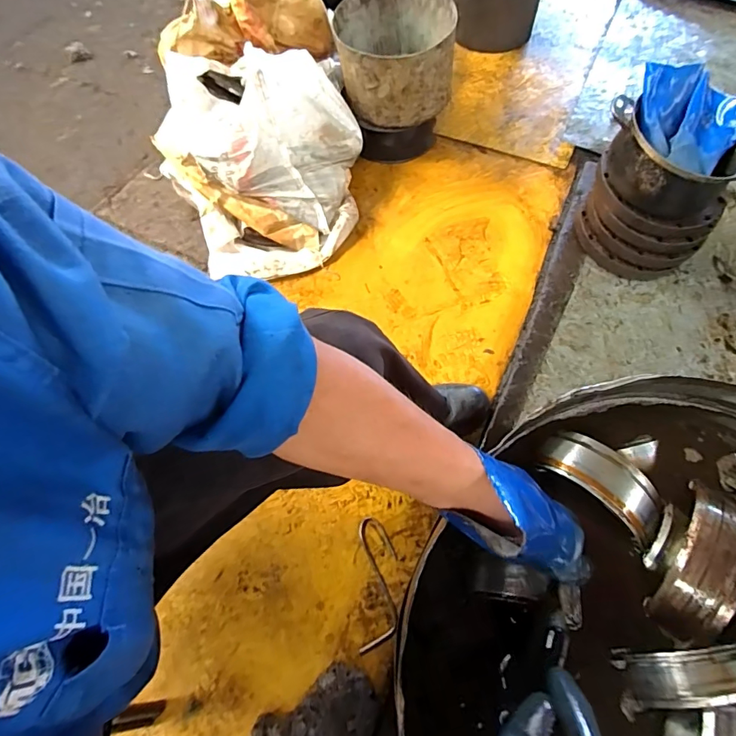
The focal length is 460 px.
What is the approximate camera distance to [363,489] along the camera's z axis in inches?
34.49

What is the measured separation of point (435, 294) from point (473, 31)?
37.41 inches

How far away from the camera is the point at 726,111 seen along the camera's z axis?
772 millimetres

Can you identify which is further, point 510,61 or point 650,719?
point 510,61

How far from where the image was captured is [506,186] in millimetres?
1148

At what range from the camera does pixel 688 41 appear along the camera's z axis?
1308mm

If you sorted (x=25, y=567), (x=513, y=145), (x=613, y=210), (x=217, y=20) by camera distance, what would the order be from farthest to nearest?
(x=513, y=145) > (x=217, y=20) > (x=613, y=210) > (x=25, y=567)

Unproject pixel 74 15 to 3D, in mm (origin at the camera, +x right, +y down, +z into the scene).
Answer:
(-1010, -1223, 1584)

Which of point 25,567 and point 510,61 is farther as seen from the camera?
point 510,61

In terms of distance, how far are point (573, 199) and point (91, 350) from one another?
45.38 inches

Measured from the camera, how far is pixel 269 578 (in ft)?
2.739

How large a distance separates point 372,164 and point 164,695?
1213mm

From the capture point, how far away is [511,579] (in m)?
0.435

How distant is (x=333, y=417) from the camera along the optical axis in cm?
32.7

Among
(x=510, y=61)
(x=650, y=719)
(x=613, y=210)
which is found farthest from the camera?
(x=510, y=61)

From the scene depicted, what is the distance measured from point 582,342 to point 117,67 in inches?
64.77

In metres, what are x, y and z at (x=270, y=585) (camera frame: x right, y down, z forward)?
(-0.165, 0.375, 0.831)

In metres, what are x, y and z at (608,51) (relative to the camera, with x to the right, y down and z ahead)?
(0.751, -0.985, 1.311)

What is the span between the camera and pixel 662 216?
0.830 metres

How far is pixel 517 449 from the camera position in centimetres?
51.4

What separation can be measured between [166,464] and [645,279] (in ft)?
3.323

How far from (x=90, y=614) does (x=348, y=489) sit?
2.154 feet

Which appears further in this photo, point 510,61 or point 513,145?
point 510,61
